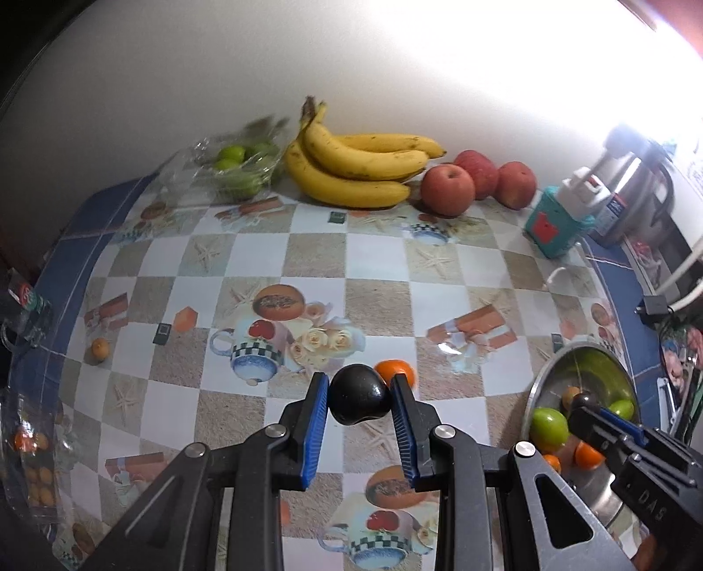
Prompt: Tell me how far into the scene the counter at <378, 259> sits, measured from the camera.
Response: 291 millimetres

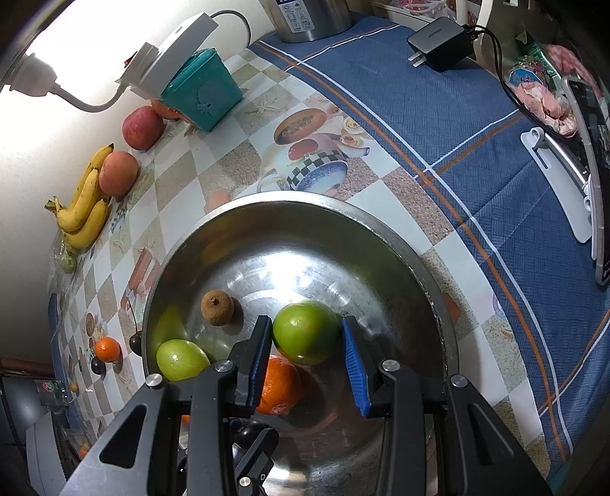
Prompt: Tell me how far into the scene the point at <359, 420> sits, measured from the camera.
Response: 128 millimetres

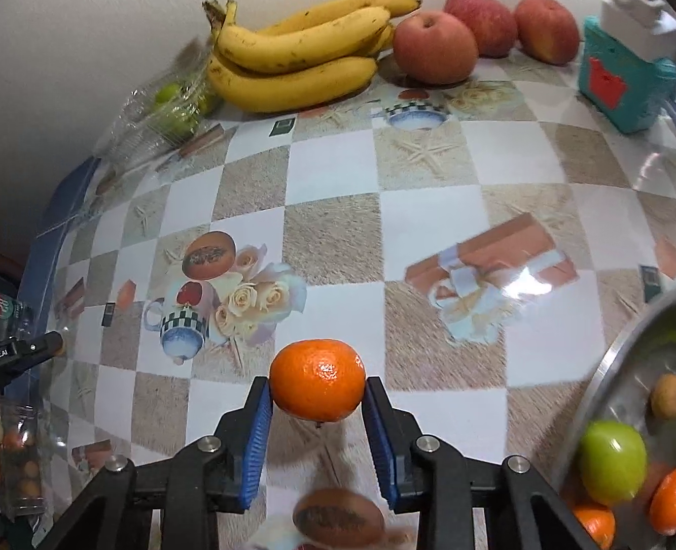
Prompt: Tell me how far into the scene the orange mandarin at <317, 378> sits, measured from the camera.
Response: 109 millimetres

